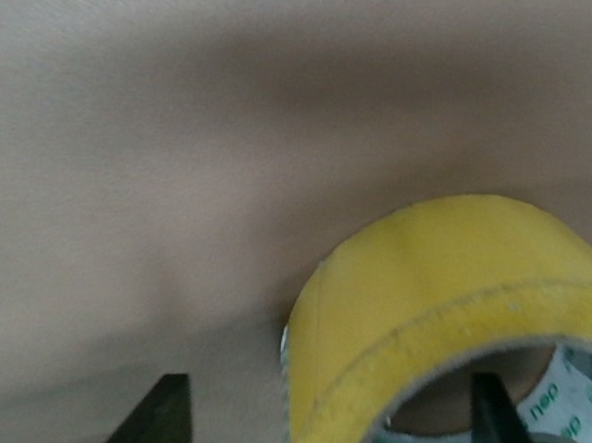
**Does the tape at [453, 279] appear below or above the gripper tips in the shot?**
In the shot, the tape at [453, 279] is above the gripper tips.

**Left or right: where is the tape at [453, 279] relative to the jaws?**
Confirmed: right.

